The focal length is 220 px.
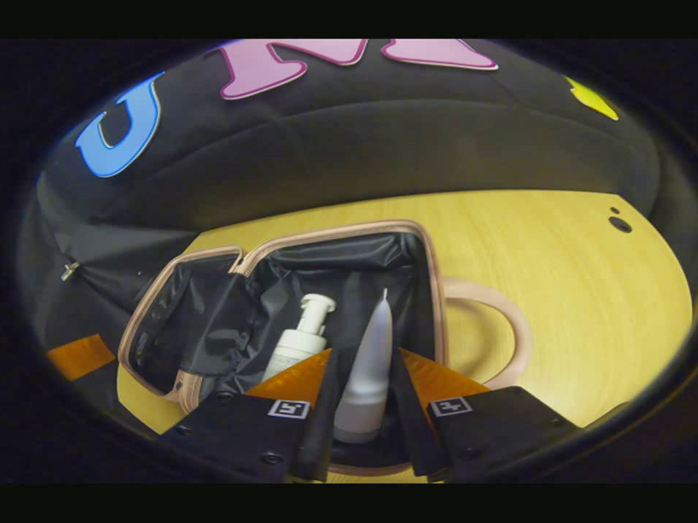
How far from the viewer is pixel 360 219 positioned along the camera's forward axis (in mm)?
371

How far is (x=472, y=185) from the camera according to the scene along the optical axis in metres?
0.325

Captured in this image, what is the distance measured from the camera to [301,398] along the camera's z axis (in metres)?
0.074

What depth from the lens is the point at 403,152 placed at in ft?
0.950

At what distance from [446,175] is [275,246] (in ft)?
0.976

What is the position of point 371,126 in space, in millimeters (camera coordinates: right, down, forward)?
(30, -222, 253)

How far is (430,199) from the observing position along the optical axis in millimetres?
344

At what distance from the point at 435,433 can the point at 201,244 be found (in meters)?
0.642

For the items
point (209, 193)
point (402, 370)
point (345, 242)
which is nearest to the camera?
point (402, 370)

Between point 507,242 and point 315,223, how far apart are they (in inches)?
12.87

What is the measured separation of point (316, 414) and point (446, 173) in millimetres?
388

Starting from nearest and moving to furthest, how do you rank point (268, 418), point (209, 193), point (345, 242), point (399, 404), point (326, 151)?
point (268, 418), point (399, 404), point (345, 242), point (326, 151), point (209, 193)

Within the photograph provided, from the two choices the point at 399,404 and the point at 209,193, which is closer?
the point at 399,404

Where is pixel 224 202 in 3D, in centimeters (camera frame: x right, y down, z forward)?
(-28.3, -15.9, 42.0)

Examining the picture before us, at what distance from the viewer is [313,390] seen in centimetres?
8.2

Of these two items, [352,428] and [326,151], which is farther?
[326,151]

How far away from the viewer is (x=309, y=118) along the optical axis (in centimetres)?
24.3

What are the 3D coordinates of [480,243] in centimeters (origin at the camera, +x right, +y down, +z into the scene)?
(16.6, -2.9, 24.3)

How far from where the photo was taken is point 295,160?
32.3 centimetres

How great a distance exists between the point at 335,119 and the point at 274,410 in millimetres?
348

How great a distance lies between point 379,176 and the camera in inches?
13.60

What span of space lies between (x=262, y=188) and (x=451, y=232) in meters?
0.346
